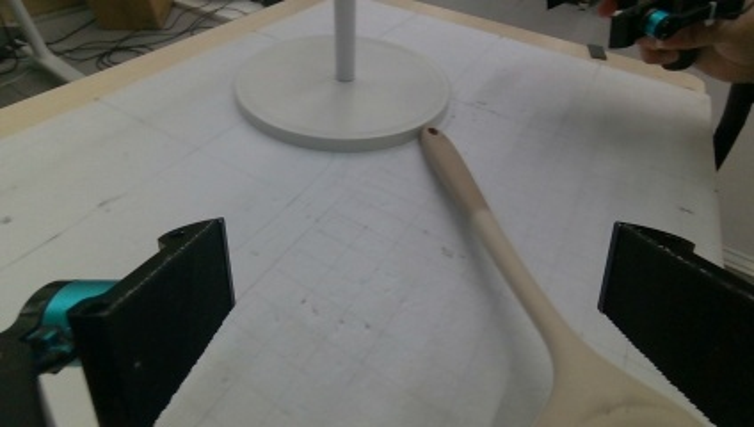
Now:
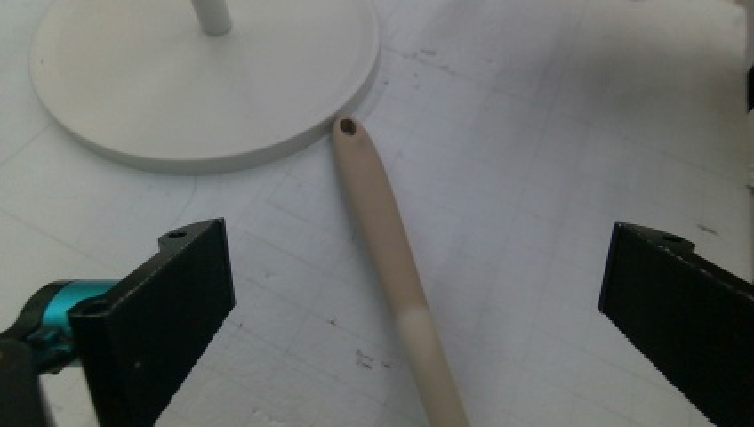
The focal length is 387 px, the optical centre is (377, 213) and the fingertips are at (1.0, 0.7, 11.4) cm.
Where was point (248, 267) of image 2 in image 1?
[368, 199]
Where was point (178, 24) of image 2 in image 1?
[320, 75]
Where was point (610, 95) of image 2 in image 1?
[611, 133]
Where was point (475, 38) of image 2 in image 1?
[513, 98]
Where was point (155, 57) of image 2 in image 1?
[307, 91]
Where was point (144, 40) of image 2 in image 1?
[300, 81]
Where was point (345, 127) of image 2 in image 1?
[431, 131]
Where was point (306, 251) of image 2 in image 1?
[406, 195]
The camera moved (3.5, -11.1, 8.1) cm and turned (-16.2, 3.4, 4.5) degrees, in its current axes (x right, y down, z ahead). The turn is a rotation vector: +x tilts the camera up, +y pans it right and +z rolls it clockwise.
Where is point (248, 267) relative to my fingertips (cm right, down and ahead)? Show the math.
Match in image 1: (368, 199)
Lens distortion: small
Corrected for the turn = (368, 199) rotated by (16.2, -3.4, -4.5) degrees = (338, 87)
Disparity in y = 87 - 267 = -180 px
Pixels from centre = 87 - 213 = -126 px
Depth = (focal length * move down - pixels from centre * move ahead) / disparity = (387 * (-11.1) - (-126) * 8.1) / (-180) = (-4295.7 - (-1020.6)) / (-180) = -3275.1 / (-180) = 18.2 cm
Right of the camera = (x - centre x) * depth / focal length = (248 - 377) * 18.2 / 387 = -6.1 cm
Down from the camera = (y - centre y) * depth / focal length = (267 - 213) * 18.2 / 387 = 2.5 cm
From the fingertips = (right, down, depth) - fingertips = (-6.1, 2.5, 18.2) - (1.0, 0.7, 11.4) = (-7.1, 1.8, 6.8) cm
Between the fingers? no
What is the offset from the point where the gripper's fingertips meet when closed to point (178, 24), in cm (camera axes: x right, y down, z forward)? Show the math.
Match in image 1: (320, 75)
Lens distortion: small
Corrected for the turn = (320, 75) rotated by (16.2, -3.4, -4.5) degrees = (268, -62)
Disparity in x = 268 - 178 = 90 px
Pixels from centre = 268 - 377 = -109 px
Depth = (focal length * move right - pixels from centre * move ahead) / disparity = (387 * 3.5 - (-109) * 8.1) / 90 = (1354.5 - (-882.9)) / 90 = 2237.4 / 90 = 24.9 cm
Right of the camera ~ -12.9 cm
Down from the camera ~ -12.3 cm
From the fingertips = (right, down, depth) - fingertips = (-12.9, -12.3, 24.9) - (1.0, 0.7, 11.4) = (-13.9, -13.0, 13.5) cm
Between the fingers? no
